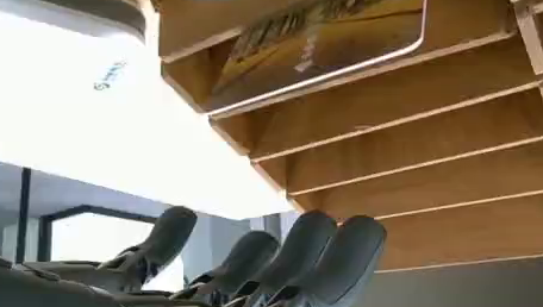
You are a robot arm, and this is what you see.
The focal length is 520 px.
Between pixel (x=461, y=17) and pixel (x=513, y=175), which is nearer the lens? Pixel (x=461, y=17), by the look of it.
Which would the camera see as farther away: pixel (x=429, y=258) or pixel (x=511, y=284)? Looks like pixel (x=511, y=284).
